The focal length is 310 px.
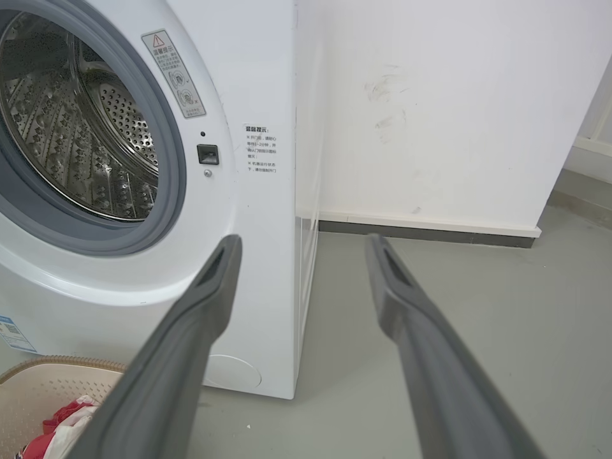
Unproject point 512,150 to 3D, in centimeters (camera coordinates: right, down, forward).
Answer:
(55.7, -21.5, 84.9)

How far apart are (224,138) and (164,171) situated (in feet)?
0.29

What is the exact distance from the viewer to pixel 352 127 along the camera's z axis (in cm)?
88.9

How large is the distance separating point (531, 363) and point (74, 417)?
2.955ft

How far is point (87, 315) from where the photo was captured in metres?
0.52

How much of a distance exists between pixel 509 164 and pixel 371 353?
0.64 m

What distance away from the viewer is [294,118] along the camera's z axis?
29.7 cm

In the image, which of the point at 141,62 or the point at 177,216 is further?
the point at 177,216

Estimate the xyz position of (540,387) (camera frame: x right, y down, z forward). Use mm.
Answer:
(475, 319, 633)

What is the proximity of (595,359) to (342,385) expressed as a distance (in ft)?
1.86

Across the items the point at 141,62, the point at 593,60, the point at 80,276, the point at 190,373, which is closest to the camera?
the point at 190,373

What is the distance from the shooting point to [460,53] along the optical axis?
2.458 feet

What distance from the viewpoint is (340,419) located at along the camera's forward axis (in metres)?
0.58

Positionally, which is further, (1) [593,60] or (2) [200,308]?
(1) [593,60]

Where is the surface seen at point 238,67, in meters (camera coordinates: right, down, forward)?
(-0.060, -0.144, 0.276)

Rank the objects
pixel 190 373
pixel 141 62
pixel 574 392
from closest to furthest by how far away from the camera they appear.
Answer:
pixel 190 373 → pixel 141 62 → pixel 574 392

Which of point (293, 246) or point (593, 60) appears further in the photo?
point (593, 60)

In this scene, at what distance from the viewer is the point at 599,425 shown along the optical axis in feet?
1.86

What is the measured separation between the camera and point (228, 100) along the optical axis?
0.959ft

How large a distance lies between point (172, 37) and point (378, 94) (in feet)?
2.15

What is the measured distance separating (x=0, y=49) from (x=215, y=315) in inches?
22.46

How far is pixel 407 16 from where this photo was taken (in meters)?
0.73

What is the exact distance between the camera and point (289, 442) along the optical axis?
550 millimetres
